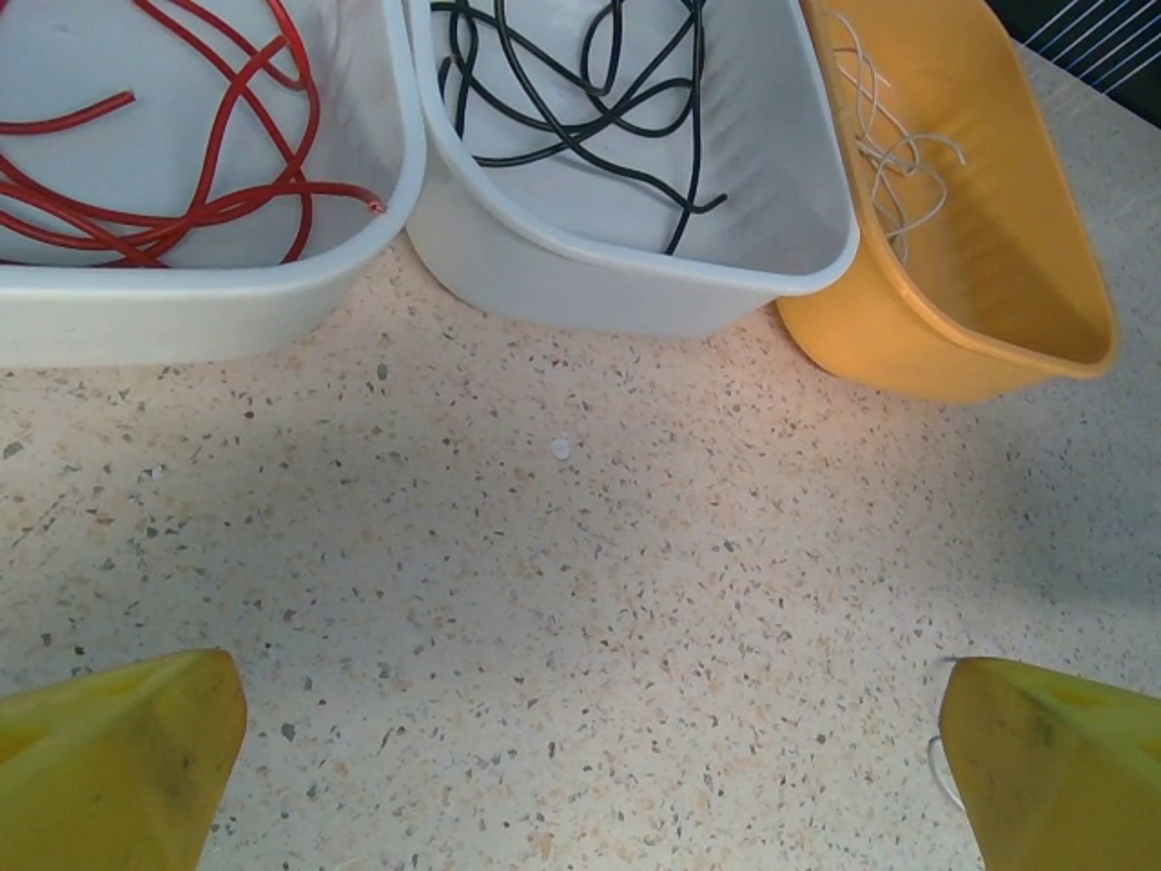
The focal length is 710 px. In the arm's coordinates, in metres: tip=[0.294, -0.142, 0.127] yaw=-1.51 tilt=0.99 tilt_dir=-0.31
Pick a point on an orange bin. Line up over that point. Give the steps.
Orange bin: pixel (998, 307)
Spot straight below the gripper: (385, 719)
Offset right in the picture ≈ 0.283 m
Offset up in the picture ≈ 0.200 m
Picture right, in the arm's axes = (cos(yaw), sin(yaw)) = (cos(-1.51), sin(-1.51)) = (0.061, -0.998)
Picture up, in the arm's axes = (-sin(yaw), cos(yaw)) = (0.998, 0.061)
Move = offset right × picture right + offset up × picture up = 0.283 × (0.061, -0.998) + 0.200 × (0.998, 0.061) = (0.217, -0.270) m
Target = tip + move = (0.294, -0.142) + (0.217, -0.270) = (0.511, -0.412) m
Distance to move = √(0.217² + (-0.270)²) = 0.346 m
Lined up before the move (within 0.02 m)? 0.346 ≥ 0.02, so no
